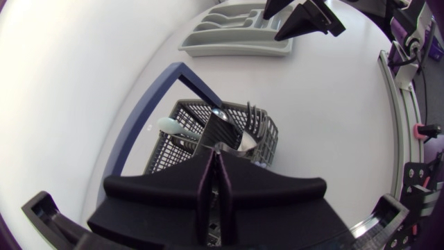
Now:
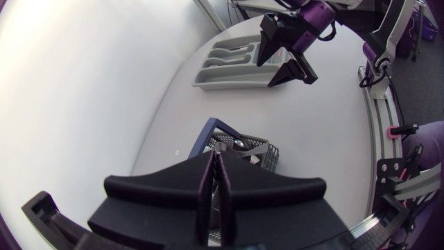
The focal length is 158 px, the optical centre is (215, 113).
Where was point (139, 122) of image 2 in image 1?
[114, 90]
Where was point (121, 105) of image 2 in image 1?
[96, 69]
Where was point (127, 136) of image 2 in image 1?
[99, 105]
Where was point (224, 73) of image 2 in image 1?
[218, 38]
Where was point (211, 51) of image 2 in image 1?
[207, 16]
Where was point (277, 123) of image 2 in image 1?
[281, 99]
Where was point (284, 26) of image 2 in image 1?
out of view
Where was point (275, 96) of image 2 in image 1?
[279, 67]
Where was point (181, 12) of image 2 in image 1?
out of view
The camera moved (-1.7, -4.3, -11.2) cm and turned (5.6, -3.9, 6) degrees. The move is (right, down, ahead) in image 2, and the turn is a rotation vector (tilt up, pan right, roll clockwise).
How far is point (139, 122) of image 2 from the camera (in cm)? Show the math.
Match in image 1: (114, 90)
Lens distortion: too large to triangulate
Depth ≈ 71.8 cm
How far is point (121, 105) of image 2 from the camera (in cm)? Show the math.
Match in image 1: (96, 69)
Lens distortion: too large to triangulate
Depth ≈ 64.0 cm
